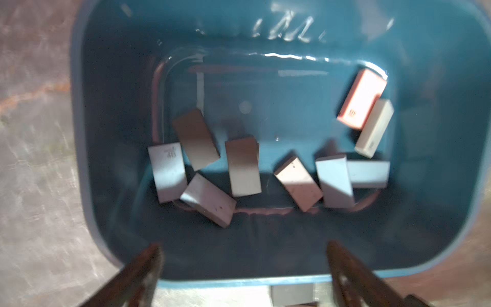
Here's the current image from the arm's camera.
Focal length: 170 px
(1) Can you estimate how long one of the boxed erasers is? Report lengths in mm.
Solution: 45 millimeters.
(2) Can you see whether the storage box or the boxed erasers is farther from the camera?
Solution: The boxed erasers.
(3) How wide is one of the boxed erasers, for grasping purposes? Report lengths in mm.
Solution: 24 millimeters.
